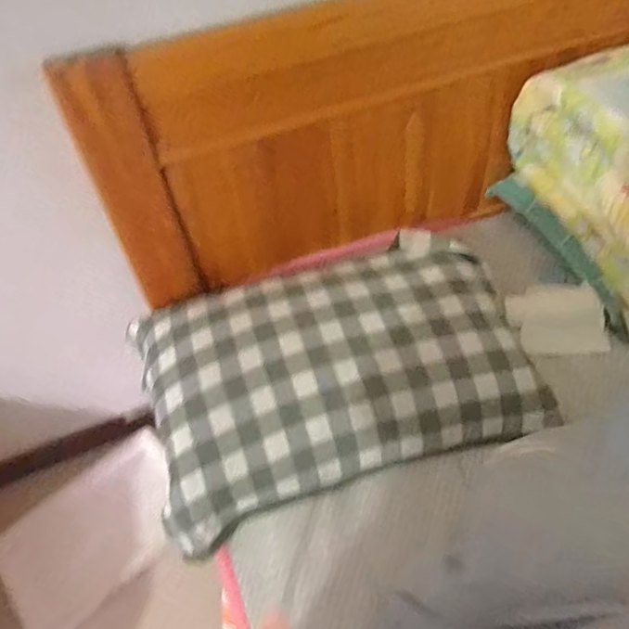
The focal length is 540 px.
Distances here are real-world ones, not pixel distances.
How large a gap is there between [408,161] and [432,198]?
0.12m

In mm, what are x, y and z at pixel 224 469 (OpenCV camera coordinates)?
(-143, 246, 859)

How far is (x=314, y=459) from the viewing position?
874mm

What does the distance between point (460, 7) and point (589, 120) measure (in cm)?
30.1

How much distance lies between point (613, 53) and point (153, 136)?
2.791ft

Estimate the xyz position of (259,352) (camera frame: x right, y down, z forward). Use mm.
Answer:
(-93, 63, 917)

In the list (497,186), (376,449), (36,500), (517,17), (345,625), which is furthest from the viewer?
(36,500)

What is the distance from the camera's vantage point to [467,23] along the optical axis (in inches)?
38.71

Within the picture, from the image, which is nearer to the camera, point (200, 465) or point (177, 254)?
point (200, 465)

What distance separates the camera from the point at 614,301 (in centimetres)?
105.0

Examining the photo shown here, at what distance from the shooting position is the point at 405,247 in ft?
3.55

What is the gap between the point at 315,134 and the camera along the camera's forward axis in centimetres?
101.1

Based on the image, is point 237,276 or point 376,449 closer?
point 376,449

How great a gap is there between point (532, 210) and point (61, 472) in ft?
4.60

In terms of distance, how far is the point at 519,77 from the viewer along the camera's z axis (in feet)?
3.56

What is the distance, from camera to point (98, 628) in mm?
1312

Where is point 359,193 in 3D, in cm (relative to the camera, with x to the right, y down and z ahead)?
(9.3, -25.1, 112.8)

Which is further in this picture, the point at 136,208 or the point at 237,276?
the point at 237,276

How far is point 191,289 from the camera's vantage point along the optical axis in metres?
1.12

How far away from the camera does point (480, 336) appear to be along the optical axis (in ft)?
3.09

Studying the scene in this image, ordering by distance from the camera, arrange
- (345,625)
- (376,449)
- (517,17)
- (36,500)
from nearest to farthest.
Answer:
(345,625), (376,449), (517,17), (36,500)

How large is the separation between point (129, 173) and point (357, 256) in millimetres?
452

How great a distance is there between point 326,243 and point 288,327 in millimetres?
291
